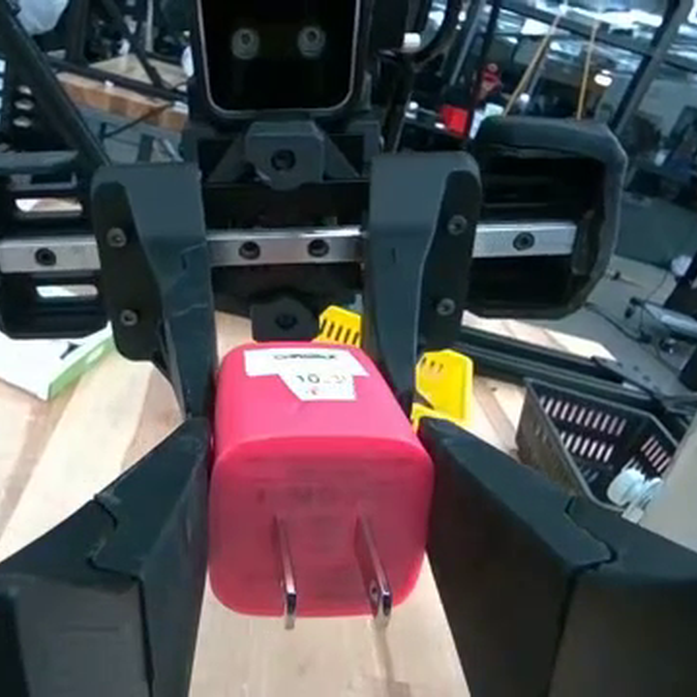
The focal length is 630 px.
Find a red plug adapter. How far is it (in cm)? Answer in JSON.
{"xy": [322, 465], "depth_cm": 8.9}
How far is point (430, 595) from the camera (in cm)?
33.5
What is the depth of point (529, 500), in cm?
7.4
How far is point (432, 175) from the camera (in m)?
0.155
